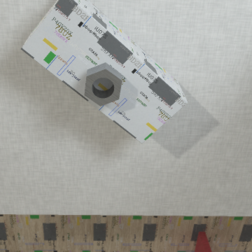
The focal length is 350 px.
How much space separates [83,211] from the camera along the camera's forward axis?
577mm

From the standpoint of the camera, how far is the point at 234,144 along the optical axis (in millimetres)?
527

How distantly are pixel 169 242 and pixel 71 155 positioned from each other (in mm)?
1401

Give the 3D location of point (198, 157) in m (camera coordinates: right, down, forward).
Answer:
(0.109, 0.047, 0.535)

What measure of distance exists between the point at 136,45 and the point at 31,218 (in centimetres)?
140.8

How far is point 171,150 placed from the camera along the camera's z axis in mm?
526

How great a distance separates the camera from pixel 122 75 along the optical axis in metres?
0.39

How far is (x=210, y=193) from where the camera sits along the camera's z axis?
572 millimetres

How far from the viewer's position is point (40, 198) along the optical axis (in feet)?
1.83

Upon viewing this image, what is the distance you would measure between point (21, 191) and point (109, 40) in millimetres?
303

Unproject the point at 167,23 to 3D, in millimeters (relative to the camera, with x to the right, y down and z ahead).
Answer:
(51, -125, 431)

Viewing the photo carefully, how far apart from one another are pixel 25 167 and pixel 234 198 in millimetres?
340

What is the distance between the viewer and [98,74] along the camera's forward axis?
36.8cm

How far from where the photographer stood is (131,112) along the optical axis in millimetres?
416

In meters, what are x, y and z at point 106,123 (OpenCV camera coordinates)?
(-0.028, -0.004, 0.496)

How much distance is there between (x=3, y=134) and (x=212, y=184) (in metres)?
0.33

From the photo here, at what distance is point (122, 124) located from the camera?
423 millimetres
